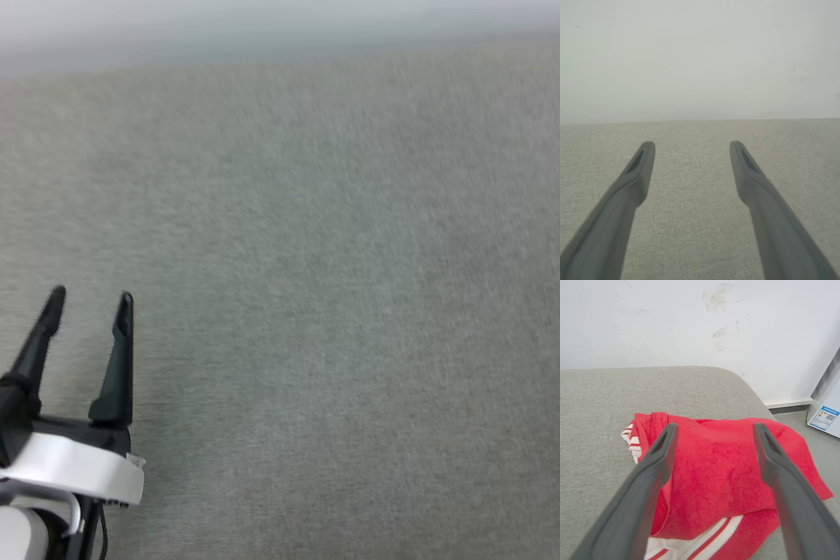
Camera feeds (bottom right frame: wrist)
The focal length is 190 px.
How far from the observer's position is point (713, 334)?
20.93 inches

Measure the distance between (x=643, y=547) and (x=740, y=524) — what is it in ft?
0.454

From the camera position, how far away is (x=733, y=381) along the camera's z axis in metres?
0.397

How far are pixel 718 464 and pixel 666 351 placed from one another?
1.428 ft

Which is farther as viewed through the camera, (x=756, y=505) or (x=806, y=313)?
(x=806, y=313)

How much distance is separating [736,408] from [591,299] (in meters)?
0.400

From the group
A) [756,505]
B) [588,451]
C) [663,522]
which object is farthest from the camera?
[588,451]

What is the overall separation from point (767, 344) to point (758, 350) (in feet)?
0.112

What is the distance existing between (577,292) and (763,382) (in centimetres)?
58.5

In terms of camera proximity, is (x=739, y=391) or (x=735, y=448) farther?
(x=739, y=391)

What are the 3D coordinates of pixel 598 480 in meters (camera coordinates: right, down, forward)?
(-0.103, 0.062, 0.201)

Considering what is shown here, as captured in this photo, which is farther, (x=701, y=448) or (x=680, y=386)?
(x=680, y=386)

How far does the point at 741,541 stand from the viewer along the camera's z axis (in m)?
0.173

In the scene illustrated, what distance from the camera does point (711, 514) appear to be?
0.163 m

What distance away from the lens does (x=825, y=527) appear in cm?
5.4

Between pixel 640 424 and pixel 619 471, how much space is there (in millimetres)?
55

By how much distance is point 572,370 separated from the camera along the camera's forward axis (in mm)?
380

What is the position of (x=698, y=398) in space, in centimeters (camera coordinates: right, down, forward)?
(-0.2, -3.7, 32.6)

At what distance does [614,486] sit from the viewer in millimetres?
198

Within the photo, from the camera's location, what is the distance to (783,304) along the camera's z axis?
20.30 inches

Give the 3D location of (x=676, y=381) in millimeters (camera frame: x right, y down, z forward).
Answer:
(-44, -72, 358)

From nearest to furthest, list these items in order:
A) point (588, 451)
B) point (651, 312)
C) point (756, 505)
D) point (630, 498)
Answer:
point (630, 498), point (756, 505), point (588, 451), point (651, 312)

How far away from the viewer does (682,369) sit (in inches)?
15.98
